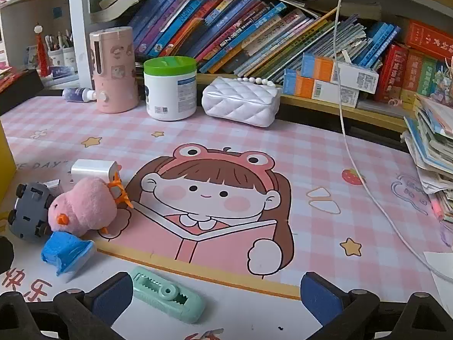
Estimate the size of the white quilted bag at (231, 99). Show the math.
Physical size ≈ 12.8 cm
Edge pixels: (202, 93), (278, 109)
Size in pixels = √((278 - 202)² + (109 - 93)²) = 78 px
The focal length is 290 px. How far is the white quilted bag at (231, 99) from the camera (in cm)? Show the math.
Distance from the camera = focal length · physical size / size in pixels = 290 · 12.8 / 78 = 47.6 cm
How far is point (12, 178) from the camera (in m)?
0.355
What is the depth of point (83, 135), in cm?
44.8
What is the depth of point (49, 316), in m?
0.076
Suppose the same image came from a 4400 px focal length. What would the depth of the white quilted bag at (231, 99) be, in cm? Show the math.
Distance from the camera = focal length · physical size / size in pixels = 4400 · 12.8 / 78 = 722.1 cm
